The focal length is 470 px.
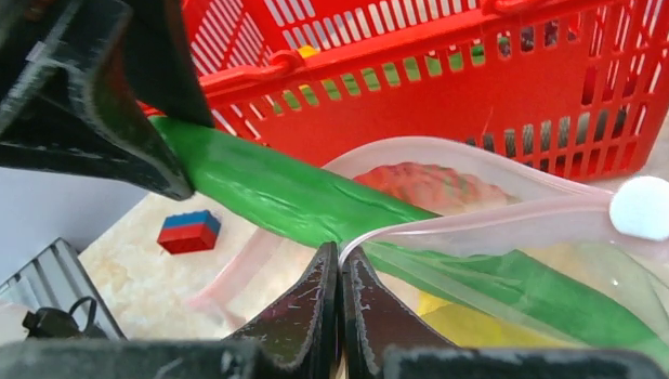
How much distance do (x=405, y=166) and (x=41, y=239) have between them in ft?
2.26

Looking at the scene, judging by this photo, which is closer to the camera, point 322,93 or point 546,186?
point 546,186

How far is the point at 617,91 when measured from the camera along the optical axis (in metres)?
0.35

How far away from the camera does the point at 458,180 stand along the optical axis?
0.563ft

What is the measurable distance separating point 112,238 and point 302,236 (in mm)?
567

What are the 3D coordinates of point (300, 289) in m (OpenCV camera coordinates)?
(-0.007, 0.022, 0.104)

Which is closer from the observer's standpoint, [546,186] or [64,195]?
[546,186]

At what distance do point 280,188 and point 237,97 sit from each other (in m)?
0.17

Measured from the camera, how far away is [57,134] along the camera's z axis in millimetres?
168

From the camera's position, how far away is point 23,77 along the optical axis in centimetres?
12.1

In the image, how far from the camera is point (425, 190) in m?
0.19

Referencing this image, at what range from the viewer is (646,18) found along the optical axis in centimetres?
30.0

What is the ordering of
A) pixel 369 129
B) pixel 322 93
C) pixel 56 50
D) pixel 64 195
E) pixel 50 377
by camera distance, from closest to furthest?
pixel 50 377 < pixel 56 50 < pixel 322 93 < pixel 369 129 < pixel 64 195

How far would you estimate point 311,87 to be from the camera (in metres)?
0.35

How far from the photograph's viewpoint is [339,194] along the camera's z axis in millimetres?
190

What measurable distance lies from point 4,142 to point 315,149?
0.27 meters

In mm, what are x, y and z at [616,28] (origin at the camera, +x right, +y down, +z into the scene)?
(187, -107, 300)

